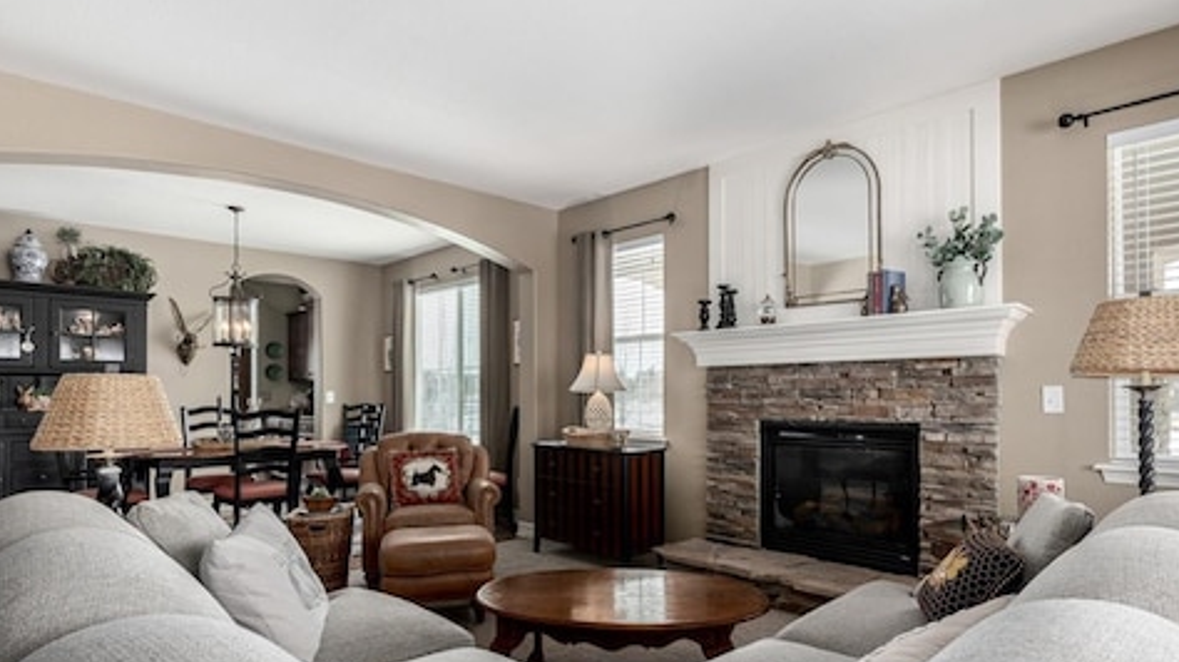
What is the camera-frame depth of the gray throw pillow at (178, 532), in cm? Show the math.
Opposite edges: (128, 512), (199, 570)
Physical span across the view ≈ 25.0 cm
Span in the image = √((199 − 128)² + (570 − 512)²) = 92 px
Focal length ≈ 740 px
Depth = focal length × physical span / span in the image = 740 × 25.0 / 92 = 201.1 cm
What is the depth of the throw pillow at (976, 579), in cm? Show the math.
Opposite edges: (915, 598), (1022, 558)
Physical span across the view ≈ 32.4 cm
Span in the image = √((1022 − 915)² + (598 − 558)²) = 114 px
Depth = focal length × physical span / span in the image = 740 × 32.4 / 114 = 210.3 cm
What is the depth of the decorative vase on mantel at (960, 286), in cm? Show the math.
Opposite edges: (960, 258), (960, 308)
Physical span across the view ≈ 24.6 cm
Span in the image = 308 − 258 = 50 px
Depth = focal length × physical span / span in the image = 740 × 24.6 / 50 = 364.1 cm
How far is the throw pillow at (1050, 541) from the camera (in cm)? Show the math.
Opposite edges: (1024, 573), (1096, 516)
Physical span across the view ≈ 25.8 cm
Span in the image = √((1096 − 1024)² + (573 − 516)²) = 92 px
Depth = focal length × physical span / span in the image = 740 × 25.8 / 92 = 207.5 cm
